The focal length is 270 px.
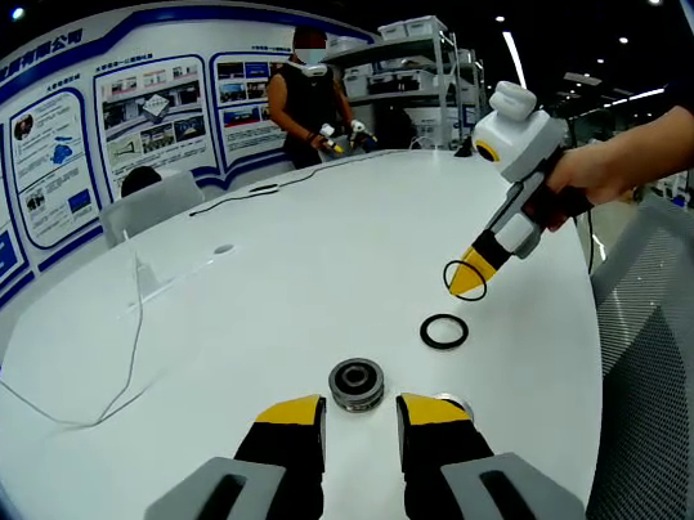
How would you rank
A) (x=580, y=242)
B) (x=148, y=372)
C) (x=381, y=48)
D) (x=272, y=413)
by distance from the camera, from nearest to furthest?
1. (x=272, y=413)
2. (x=148, y=372)
3. (x=580, y=242)
4. (x=381, y=48)

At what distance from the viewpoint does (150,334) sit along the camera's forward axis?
11.28 inches

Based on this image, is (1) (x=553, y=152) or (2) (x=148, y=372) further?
(2) (x=148, y=372)

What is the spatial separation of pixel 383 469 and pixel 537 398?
132 millimetres

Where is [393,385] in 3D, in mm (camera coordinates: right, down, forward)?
(37, 101, 201)

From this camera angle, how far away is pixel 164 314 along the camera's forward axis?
1.068 feet

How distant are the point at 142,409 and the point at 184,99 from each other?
7.440 ft

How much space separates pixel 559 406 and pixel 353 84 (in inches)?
117.91

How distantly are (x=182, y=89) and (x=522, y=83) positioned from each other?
6.28 meters

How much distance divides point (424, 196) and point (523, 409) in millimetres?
572

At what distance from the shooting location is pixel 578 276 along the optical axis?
0.28m

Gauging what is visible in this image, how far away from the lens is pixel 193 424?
0.573ft

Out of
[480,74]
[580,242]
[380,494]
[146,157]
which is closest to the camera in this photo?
[380,494]

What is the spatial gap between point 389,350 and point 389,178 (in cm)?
74.2

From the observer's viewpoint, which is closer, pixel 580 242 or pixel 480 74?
pixel 580 242

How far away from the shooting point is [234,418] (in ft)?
0.60

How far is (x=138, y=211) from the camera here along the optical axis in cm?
80.2

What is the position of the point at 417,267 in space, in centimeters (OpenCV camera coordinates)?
(9.5, 0.9, 35.8)

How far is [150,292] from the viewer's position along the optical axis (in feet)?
1.21

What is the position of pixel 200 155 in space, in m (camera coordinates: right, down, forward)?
(-1.195, -0.859, 1.869)

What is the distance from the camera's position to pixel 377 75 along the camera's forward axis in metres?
2.20

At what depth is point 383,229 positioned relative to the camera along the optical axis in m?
0.48

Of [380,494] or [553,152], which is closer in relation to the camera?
[380,494]
